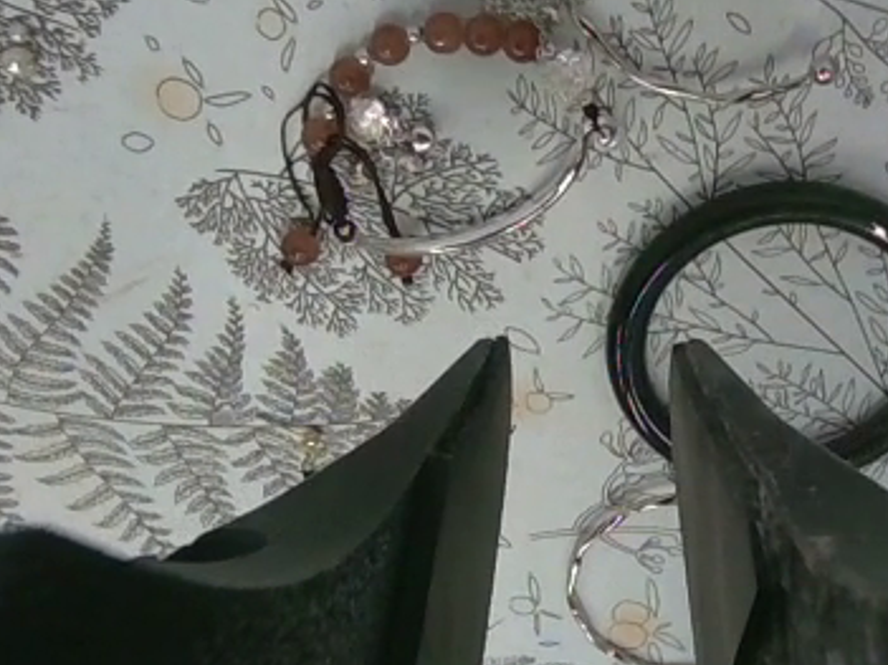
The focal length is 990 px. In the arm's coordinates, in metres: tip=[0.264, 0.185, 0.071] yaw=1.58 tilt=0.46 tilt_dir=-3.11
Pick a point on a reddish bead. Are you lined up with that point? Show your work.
Reddish bead: at (444, 31)
Spot straight below the gripper: (598, 200)
Error right in the image ≈ -0.029 m
Error up in the image ≈ 0.037 m
Image right, in the arm's axes = (cos(yaw), sin(yaw)) = (cos(1.58), sin(1.58)) = (-0.009, 1.000)
Image up, in the arm's axes = (-sin(yaw), cos(yaw)) = (-1.000, -0.009)
Move = error right × image right + error up × image up = -0.029 × (-0.009, 1.000) + 0.037 × (-1.000, -0.009) = (-0.037, -0.029) m
Goal = tip + move = (0.264, 0.185) + (-0.037, -0.029) = (0.227, 0.156) m
Length of the move = √((-0.037)² + (-0.029)²) = 0.047 m
Lined up (within 0.02 m)? 0.047 ≥ 0.02, so no
